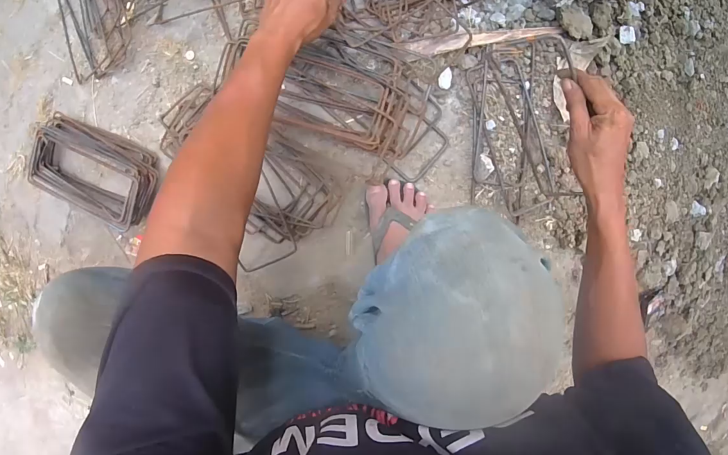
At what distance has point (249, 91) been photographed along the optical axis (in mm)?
344

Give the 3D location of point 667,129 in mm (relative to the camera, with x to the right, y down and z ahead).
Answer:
(583, -170, 572)

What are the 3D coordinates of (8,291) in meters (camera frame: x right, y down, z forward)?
(-0.842, 0.181, 0.651)

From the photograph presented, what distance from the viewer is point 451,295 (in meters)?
0.188

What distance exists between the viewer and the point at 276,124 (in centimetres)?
59.8

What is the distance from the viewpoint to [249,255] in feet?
2.107

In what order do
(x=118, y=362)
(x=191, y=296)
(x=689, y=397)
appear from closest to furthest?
1. (x=118, y=362)
2. (x=191, y=296)
3. (x=689, y=397)

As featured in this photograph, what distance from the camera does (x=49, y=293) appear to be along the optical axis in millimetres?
280

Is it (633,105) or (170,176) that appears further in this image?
(633,105)

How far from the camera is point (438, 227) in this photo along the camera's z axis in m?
0.228

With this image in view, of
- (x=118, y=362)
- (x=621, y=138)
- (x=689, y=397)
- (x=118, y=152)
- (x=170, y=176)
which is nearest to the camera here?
(x=118, y=362)

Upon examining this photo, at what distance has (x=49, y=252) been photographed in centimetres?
62.3

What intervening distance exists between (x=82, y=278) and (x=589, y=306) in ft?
1.727

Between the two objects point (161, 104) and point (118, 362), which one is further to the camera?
point (161, 104)

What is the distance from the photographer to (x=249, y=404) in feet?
1.269

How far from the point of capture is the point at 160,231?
26.2cm

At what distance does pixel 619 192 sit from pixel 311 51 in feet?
1.459

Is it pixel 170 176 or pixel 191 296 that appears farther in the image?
pixel 170 176

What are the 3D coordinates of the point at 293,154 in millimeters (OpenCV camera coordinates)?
(-111, -115, 608)

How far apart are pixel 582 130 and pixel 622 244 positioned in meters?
0.130

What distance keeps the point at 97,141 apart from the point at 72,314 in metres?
0.387

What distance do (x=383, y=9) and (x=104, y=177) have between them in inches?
21.86

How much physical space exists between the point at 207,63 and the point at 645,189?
2.669 feet
